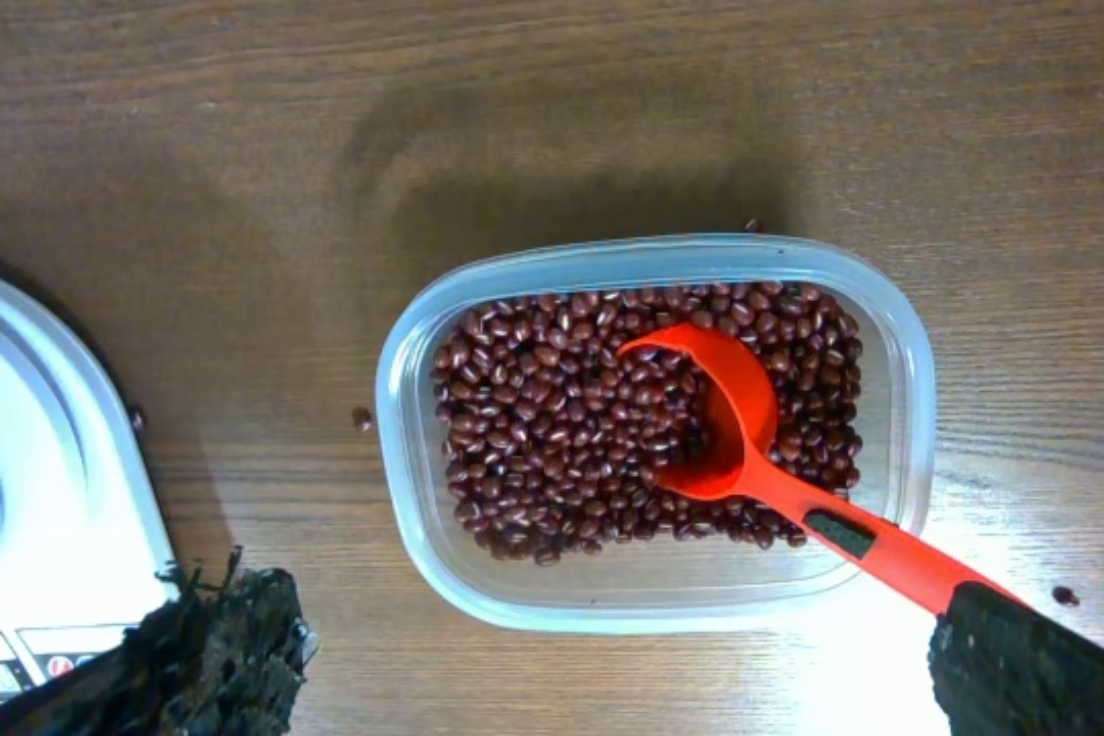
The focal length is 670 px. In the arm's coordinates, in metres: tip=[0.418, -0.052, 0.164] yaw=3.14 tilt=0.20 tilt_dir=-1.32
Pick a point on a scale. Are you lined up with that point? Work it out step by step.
Scale: pixel (76, 555)
Going straight down, the gripper lands at: (649, 384)
Error right in the picture ≈ -0.241 m
Error up in the picture ≈ -0.086 m
Picture right, in the arm's axes = (cos(yaw), sin(yaw)) = (cos(3.14), sin(3.14)) = (-1.000, 0.002)
Picture up, in the arm's axes = (-sin(yaw), cos(yaw)) = (-0.002, -1.000)
Move = error right * picture right + error up * picture up = -0.241 * (-1.000, 0.002) + (-0.086) * (-0.002, -1.000) = (0.241, 0.086) m
Target = tip + move = (0.418, -0.052) + (0.241, 0.086) = (0.659, 0.034) m
Distance to move = sqrt(0.241^2 + 0.086^2) = 0.256 m
Lined up (within 0.02 m)? 0.256 >= 0.02, so no
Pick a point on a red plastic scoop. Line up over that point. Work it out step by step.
Red plastic scoop: pixel (737, 471)
Going straight down, the gripper lands at: (649, 384)
Error right in the picture ≈ 0.028 m
Error up in the picture ≈ -0.025 m
Picture right, in the arm's axes = (cos(yaw), sin(yaw)) = (cos(3.14), sin(3.14)) = (-1.000, 0.002)
Picture up, in the arm's axes = (-sin(yaw), cos(yaw)) = (-0.002, -1.000)
Move = error right * picture right + error up * picture up = 0.028 * (-1.000, 0.002) + (-0.025) * (-0.002, -1.000) = (-0.028, 0.025) m
Target = tip + move = (0.418, -0.052) + (-0.028, 0.025) = (0.390, -0.027) m
Distance to move = sqrt((-0.028)^2 + 0.025^2) = 0.038 m
Lined up already (within 0.02 m)? 0.038 >= 0.02, so no
